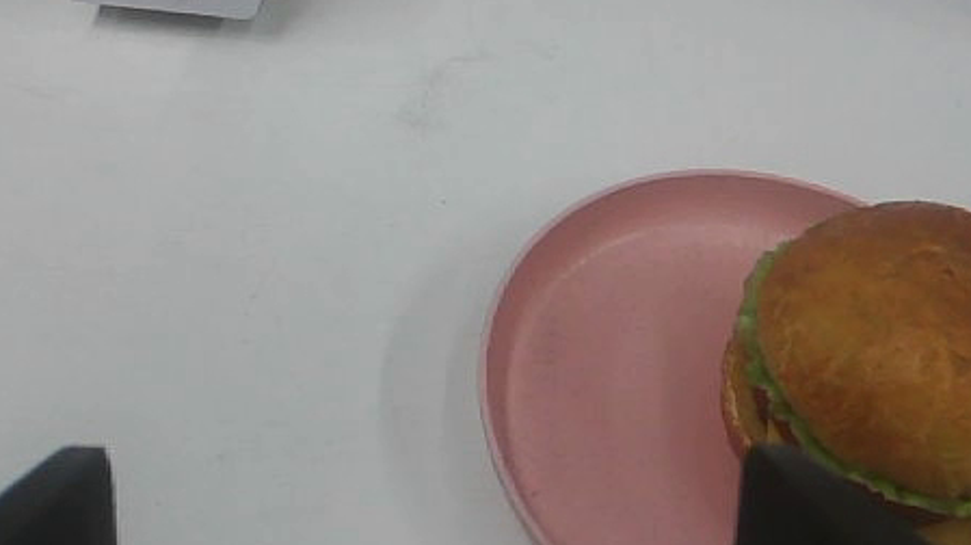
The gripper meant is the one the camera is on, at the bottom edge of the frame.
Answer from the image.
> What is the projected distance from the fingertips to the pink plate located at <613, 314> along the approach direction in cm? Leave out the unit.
28.0
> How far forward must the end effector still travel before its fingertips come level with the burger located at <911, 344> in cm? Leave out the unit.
17.4
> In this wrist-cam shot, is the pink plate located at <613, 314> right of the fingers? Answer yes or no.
Yes
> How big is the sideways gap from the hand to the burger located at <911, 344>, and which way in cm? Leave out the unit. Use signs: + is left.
-14.1
